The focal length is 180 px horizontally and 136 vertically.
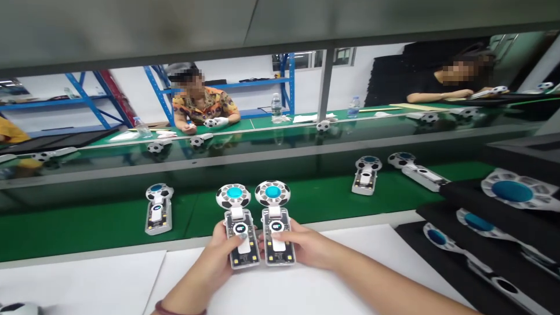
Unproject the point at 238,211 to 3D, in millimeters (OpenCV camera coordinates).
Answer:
(-74, 126, 311)

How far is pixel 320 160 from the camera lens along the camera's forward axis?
1.193 meters

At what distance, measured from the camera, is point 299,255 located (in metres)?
0.292

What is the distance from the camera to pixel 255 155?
80.7cm

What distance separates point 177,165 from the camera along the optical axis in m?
0.645

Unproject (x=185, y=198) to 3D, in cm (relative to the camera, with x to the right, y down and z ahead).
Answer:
(-26.0, 15.1, 46.6)

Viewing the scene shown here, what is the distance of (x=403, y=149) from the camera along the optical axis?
1033mm

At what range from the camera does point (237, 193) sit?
0.319 m

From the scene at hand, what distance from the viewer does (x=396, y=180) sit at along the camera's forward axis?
1.907 feet

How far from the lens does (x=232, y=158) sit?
76.8 cm

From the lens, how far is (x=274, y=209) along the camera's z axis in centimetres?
31.9
